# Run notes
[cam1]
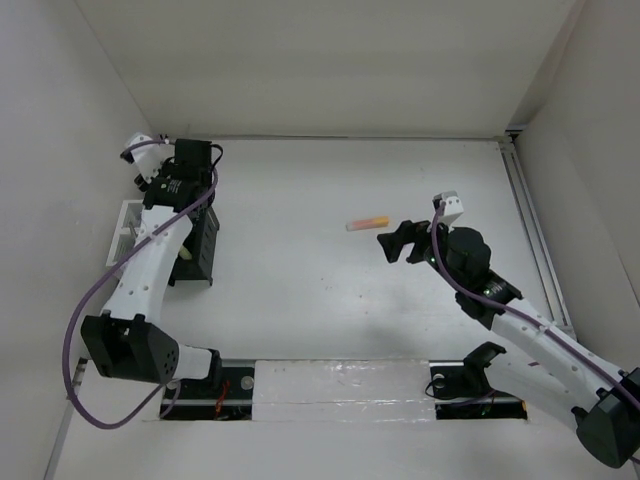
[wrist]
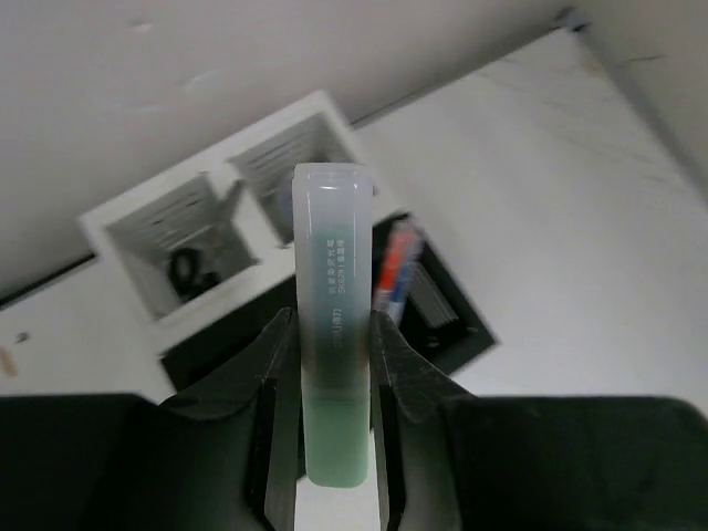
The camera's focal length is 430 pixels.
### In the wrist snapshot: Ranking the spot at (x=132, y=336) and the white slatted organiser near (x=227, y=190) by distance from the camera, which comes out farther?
spot at (x=132, y=336)

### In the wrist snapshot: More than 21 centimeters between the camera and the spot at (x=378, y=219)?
yes

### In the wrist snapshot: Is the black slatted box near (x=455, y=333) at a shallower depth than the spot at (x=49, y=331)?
yes

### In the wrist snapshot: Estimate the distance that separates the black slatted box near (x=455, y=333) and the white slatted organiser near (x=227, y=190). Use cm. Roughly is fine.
18

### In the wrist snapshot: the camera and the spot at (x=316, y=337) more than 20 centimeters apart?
no

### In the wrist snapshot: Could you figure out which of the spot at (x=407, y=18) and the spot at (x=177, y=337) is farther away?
spot at (x=407, y=18)

